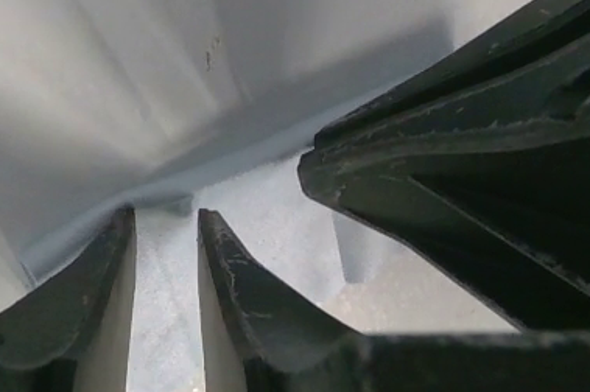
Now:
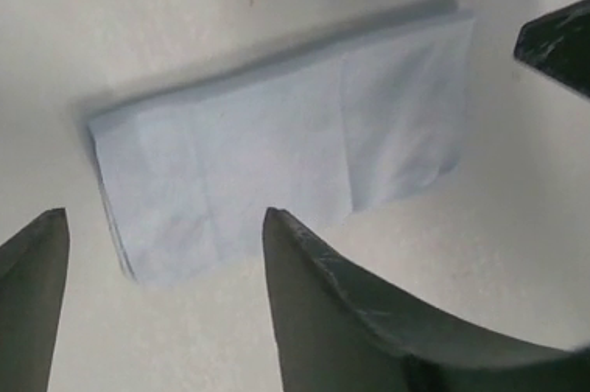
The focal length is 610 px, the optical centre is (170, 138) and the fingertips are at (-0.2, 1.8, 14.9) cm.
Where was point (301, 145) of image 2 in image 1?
[283, 224]
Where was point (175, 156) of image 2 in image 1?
[135, 267]
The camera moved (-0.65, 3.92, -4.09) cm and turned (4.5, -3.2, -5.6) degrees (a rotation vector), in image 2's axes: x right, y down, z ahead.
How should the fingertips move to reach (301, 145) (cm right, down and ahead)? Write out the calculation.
Match in image 1: (283, 224)
Lens distortion: small
With the camera's turn undone = (283, 224) rotated by (-4.5, 3.2, 5.6) degrees = (309, 287)
Shift in y = 287 - 145 = 142 px
Pixels from centre = 287 - 138 = 149 px
Depth = (focal length · move down - pixels from centre · move ahead) / shift = (610 · 3.92 - 149 · (-4.09)) / 142 = (2391.2 - (-609.41)) / 142 = 3000.61 / 142 = 21.1 cm
Right of the camera = (x - centre x) · depth / focal length = (301 - 170) · 21.1 / 610 = 4.5 cm
Down from the camera = (y - centre y) · depth / focal length = (145 - 138) · 21.1 / 610 = 0.2 cm
From the fingertips = (right, down, depth) - fingertips = (4.5, 0.2, 21.1) - (-0.2, 1.8, 14.9) = (4.7, -1.6, 6.2) cm
If I closed now, would that point be between the fingertips? no
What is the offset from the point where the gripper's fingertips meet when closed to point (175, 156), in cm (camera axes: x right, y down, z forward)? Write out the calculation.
Match in image 1: (135, 267)
Lens distortion: small
With the camera's turn undone = (135, 267) rotated by (-4.5, 3.2, 5.6) degrees = (154, 315)
Shift in y = 315 - 156 = 159 px
Pixels from centre = 315 - 138 = 177 px
Depth = (focal length · move down - pixels from centre · move ahead) / shift = (610 · 3.92 - 177 · (-4.09)) / 159 = (2391.2 - (-723.93)) / 159 = 3115.13 / 159 = 19.6 cm
Right of the camera = (x - centre x) · depth / focal length = (175 - 170) · 19.6 / 610 = 0.2 cm
Down from the camera = (y - centre y) · depth / focal length = (156 - 138) · 19.6 / 610 = 0.6 cm
From the fingertips = (right, down, depth) - fingertips = (0.2, 0.6, 19.6) - (-0.2, 1.8, 14.9) = (0.4, -1.2, 4.7) cm
If I closed now, would that point be between the fingertips? no
